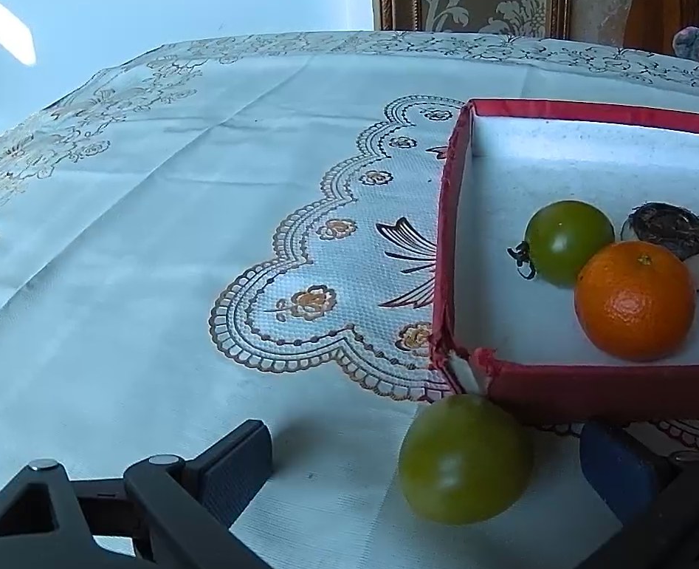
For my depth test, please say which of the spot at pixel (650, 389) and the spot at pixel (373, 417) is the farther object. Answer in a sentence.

My answer is the spot at pixel (373, 417).

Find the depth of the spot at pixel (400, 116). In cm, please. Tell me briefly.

Looks like 36.6 cm.

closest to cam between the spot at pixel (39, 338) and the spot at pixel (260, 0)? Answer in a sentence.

The spot at pixel (39, 338) sits closer.

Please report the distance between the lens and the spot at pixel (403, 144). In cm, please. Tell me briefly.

Close to 32.8 cm.

